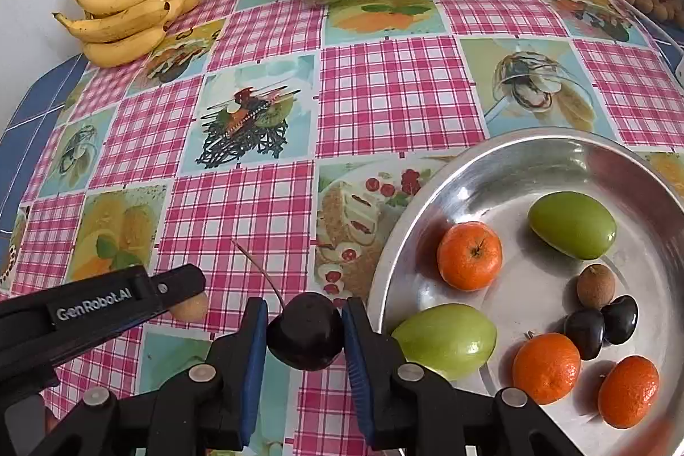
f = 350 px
Operator: Looking at the picture, what's the actual width of the dark cherry located at 307,334?
Robot: 24 millimetres
Operator: please estimate depth for the dark cherry located at 307,334
Robot: 113 millimetres
